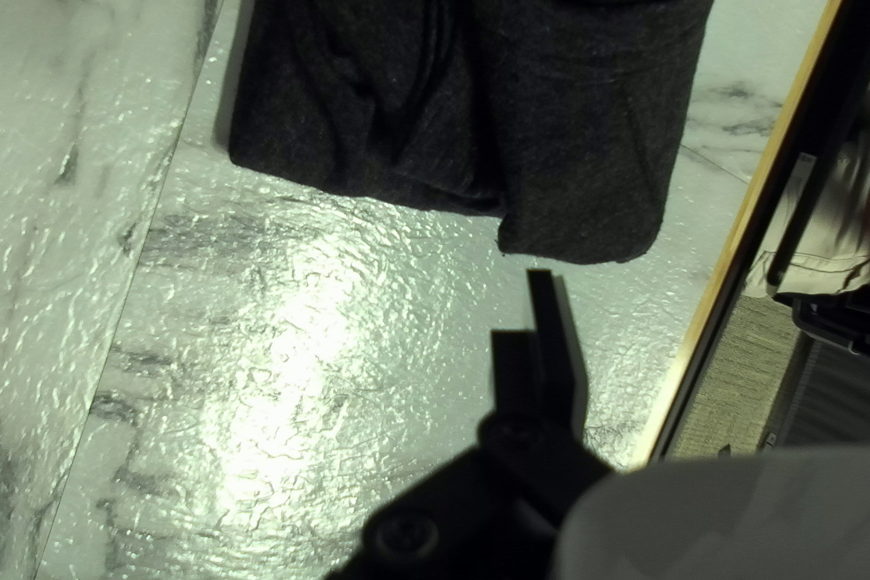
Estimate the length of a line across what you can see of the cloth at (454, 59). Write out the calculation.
Actual size ≈ 17.2 cm
Edge pixels: (254, 15), (685, 110)
Size in the image = √((685 − 254)² + (110 − 15)²) = 441 px
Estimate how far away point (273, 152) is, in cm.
24.9
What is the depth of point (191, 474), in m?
0.29
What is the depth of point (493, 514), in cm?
10.1
